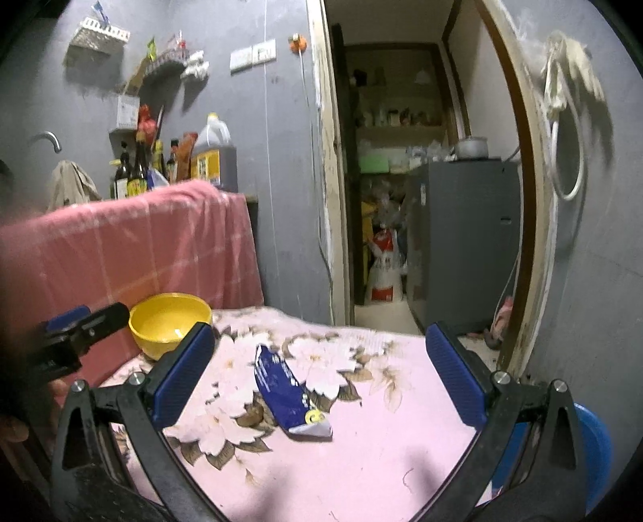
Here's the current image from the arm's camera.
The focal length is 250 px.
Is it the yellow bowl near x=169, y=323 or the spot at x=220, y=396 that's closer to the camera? spot at x=220, y=396
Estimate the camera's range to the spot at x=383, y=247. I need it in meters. 1.562
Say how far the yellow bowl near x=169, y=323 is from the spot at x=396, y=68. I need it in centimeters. 225.8
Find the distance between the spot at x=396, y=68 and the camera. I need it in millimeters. 1549
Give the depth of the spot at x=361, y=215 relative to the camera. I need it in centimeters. 152.6
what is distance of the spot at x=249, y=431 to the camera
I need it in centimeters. 19.9
